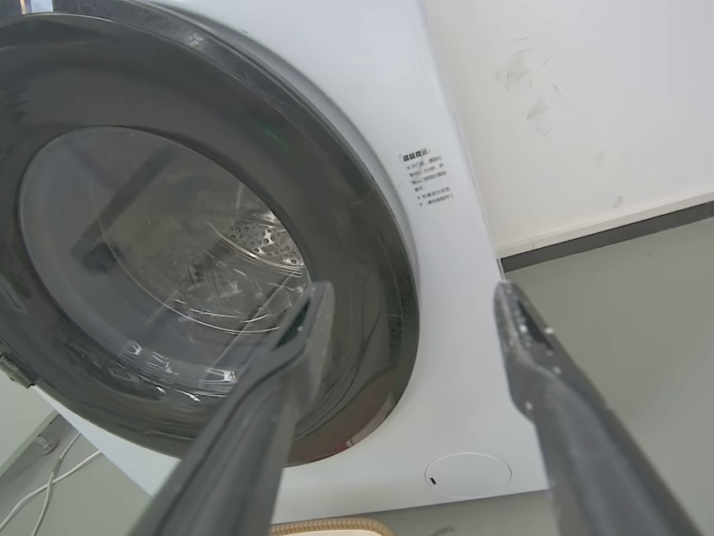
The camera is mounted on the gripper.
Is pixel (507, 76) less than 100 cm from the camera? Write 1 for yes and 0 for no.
1
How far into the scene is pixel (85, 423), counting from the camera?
Approximately 59.2 cm.
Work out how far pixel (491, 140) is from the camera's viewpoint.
Approximately 85.2 cm.
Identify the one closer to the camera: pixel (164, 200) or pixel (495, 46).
Pixel (164, 200).
